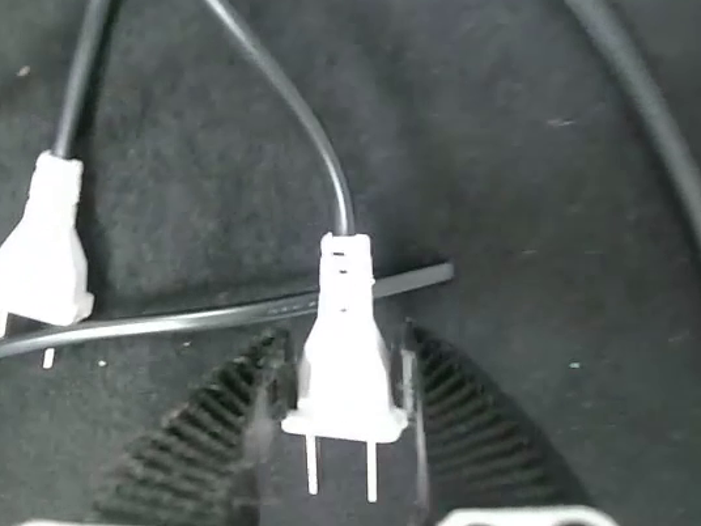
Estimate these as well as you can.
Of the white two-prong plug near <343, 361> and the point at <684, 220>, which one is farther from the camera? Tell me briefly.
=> Looks like the point at <684, 220>.
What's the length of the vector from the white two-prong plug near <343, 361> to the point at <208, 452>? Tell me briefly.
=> Just about 1.4 in.
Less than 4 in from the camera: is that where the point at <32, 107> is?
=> no
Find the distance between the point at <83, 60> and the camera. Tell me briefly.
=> 5.2 in, roughly.
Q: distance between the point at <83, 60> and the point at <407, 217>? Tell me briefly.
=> About 3.2 in, straight-line.
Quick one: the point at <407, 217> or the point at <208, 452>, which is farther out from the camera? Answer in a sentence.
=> That's the point at <407, 217>.
